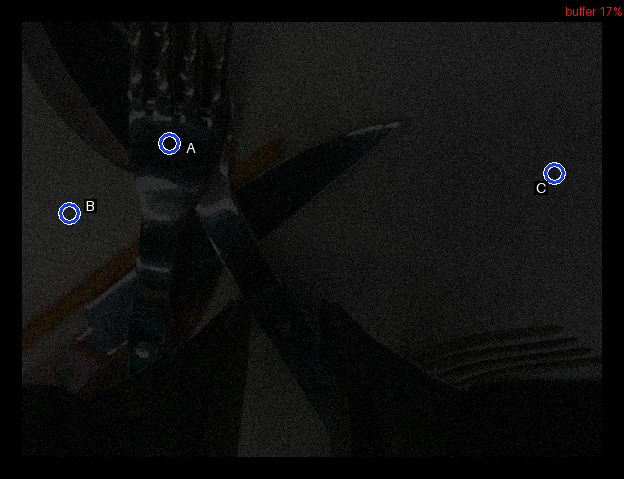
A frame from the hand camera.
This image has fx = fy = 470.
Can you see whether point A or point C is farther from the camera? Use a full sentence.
Between point A and point C, the greater distance from the camera belongs to point C.

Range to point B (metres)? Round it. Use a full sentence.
Point B has a depth from the camera of 0.13 m.

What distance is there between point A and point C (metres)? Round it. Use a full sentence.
A string stretched from point A to point C would measure 0.11 m.

